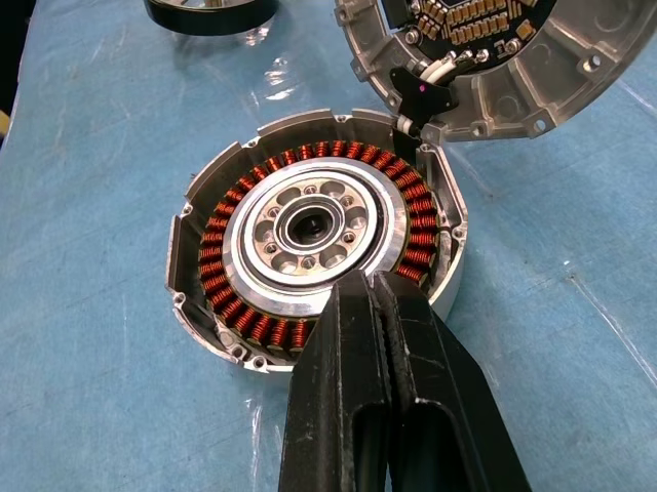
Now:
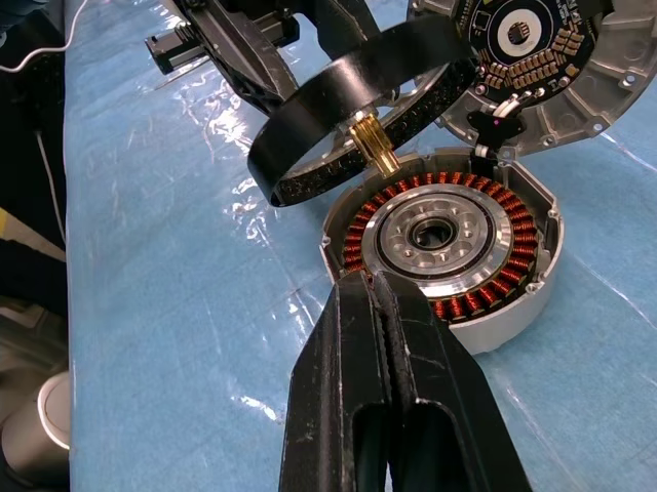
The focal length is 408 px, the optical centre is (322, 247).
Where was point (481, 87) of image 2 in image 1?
[414, 33]
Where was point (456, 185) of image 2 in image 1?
[364, 163]
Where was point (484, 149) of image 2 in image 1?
[406, 122]
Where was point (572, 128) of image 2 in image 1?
[511, 118]
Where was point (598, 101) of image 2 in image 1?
[549, 87]
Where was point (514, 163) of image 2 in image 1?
[437, 150]
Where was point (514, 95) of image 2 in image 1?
[452, 53]
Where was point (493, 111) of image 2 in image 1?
[422, 71]
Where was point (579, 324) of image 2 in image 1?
hidden
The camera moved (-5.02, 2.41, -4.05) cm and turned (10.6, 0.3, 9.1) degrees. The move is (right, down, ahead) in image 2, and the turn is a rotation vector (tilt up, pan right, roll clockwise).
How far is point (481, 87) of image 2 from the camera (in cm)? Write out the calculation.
Same point in image 1: (414, 33)
Lens distortion: small
With the camera's turn undone = (414, 33) rotated by (-10.6, -0.3, -9.1) degrees = (378, 111)
Disparity in x = 378 - 481 = -103 px
Pixels from centre = 378 - 322 = 56 px
Depth = (focal length * move right - pixels from centre * move ahead) / disparity = (408 * (-5.02) - 56 * (-4.05)) / (-103) = (-2048.16 - (-226.8)) / (-103) = -1821.36 / (-103) = 17.7 cm
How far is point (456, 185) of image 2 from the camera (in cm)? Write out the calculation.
Same point in image 1: (364, 163)
Lens distortion: small
With the camera's turn undone = (364, 163) rotated by (-10.6, -0.3, -9.1) degrees = (353, 234)
Disparity in x = 353 - 456 = -103 px
Pixels from centre = 353 - 322 = 31 px
Depth = (focal length * move right - pixels from centre * move ahead) / disparity = (408 * (-5.02) - 31 * (-4.05)) / (-103) = (-2048.16 - (-125.55)) / (-103) = -1922.61 / (-103) = 18.7 cm
